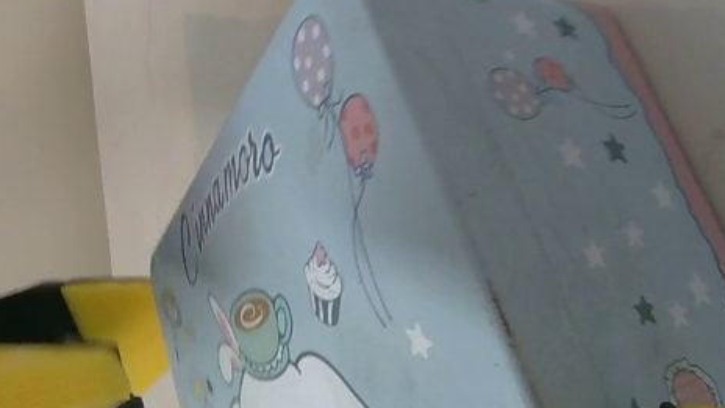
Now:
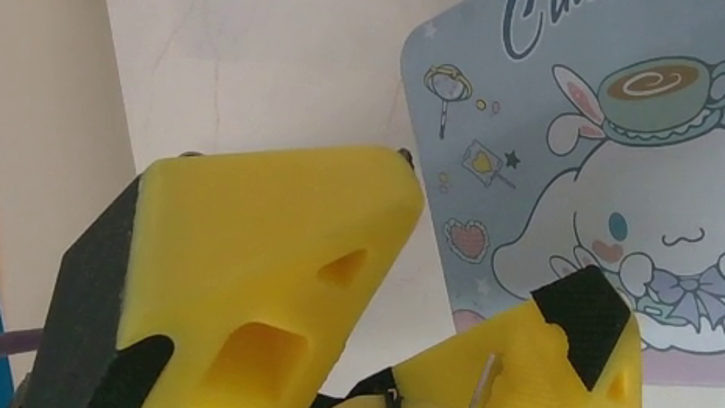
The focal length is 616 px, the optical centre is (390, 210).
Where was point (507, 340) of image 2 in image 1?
moved
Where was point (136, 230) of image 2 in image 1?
moved
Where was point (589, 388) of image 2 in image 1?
moved
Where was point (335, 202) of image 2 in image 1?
moved
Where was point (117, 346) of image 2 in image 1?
out of view
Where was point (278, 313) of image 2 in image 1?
moved
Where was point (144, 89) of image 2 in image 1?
out of view
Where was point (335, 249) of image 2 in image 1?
moved
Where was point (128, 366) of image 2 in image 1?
out of view
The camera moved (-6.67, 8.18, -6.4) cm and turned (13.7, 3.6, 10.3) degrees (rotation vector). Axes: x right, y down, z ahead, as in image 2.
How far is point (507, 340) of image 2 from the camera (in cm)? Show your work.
In image 1: it moved, so can't triangulate
Estimated depth ≈ 12.5 cm
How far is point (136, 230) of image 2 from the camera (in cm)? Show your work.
In image 1: it moved, so can't triangulate
Estimated depth ≈ 7.8 cm
